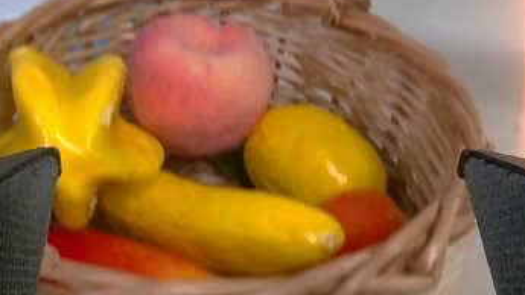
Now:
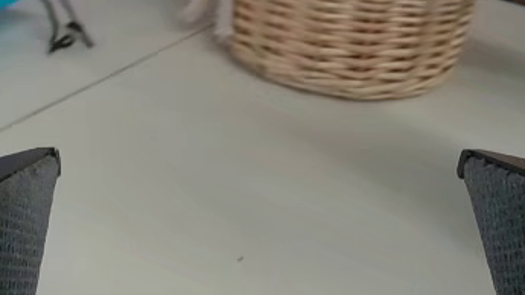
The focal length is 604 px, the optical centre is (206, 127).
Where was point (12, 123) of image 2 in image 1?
hidden
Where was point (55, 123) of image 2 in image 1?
hidden
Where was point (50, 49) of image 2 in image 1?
out of view
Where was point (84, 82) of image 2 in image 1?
hidden
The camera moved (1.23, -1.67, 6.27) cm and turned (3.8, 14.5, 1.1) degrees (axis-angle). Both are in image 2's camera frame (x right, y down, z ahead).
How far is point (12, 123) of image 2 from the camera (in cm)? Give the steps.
In image 1: hidden, so can't triangulate
Depth ≈ 35.7 cm
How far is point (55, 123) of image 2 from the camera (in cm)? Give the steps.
In image 1: hidden, so can't triangulate
Depth ≈ 35.9 cm
